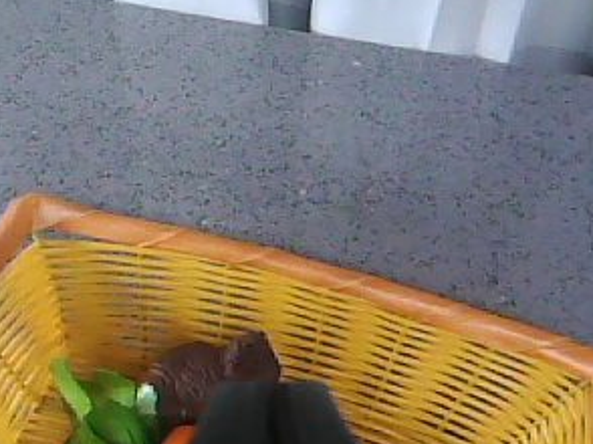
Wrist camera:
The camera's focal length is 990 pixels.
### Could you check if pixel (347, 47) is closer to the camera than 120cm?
yes

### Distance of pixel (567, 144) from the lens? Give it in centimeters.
58.4cm or so.

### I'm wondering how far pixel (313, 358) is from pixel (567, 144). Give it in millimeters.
Estimated: 219mm.

